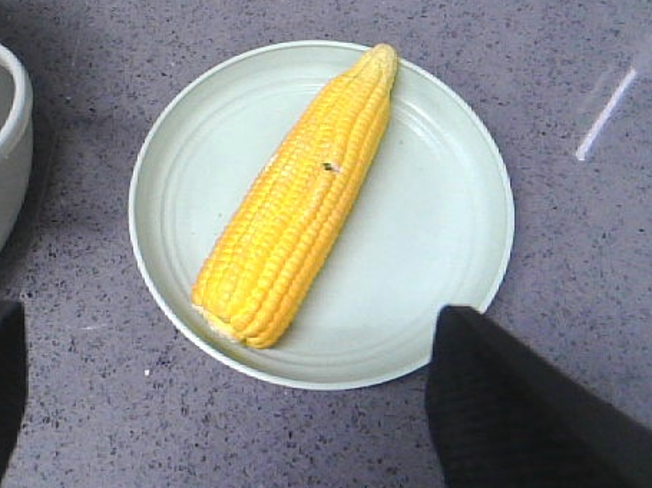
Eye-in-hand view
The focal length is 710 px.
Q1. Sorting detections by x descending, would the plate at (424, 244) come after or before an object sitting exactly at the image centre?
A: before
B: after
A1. A: before

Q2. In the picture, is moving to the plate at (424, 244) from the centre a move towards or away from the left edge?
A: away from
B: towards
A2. A: away from

